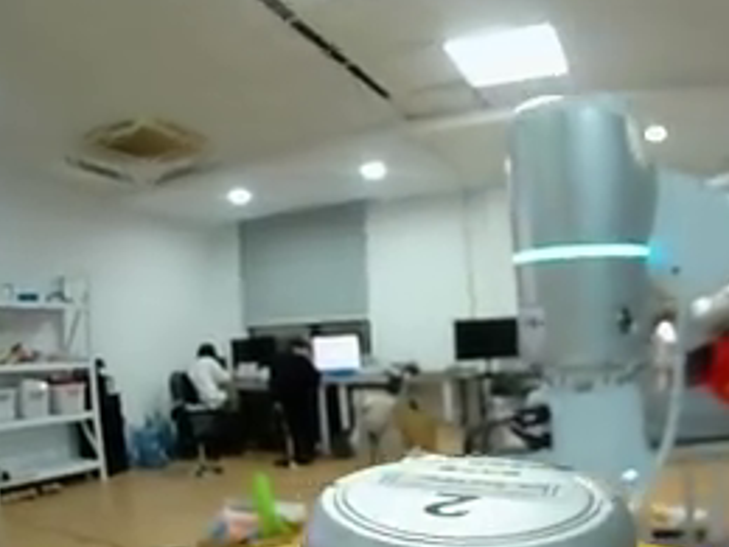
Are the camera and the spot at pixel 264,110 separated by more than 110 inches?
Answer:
Yep.
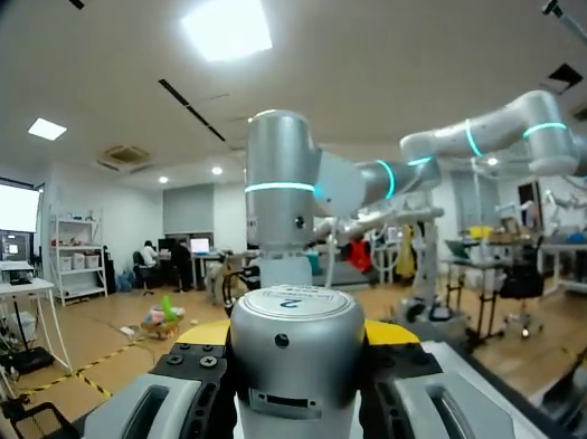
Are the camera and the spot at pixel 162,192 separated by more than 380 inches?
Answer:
Nope.
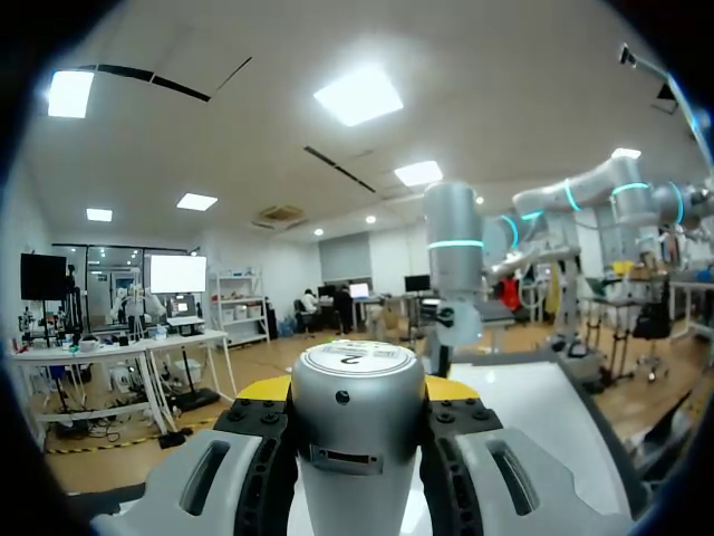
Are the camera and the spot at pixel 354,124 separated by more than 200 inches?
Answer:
Nope.
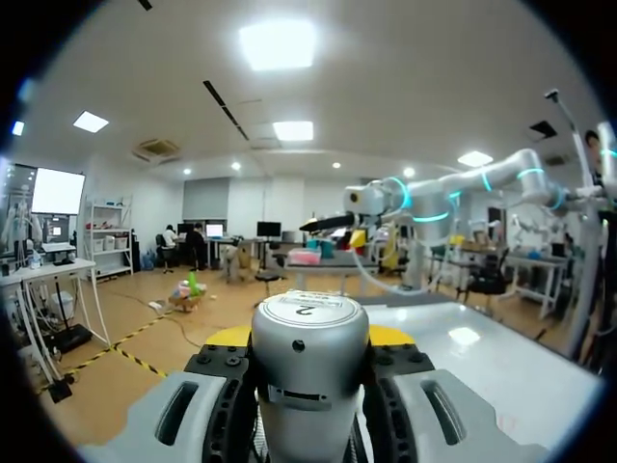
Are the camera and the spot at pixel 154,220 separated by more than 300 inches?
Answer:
Nope.
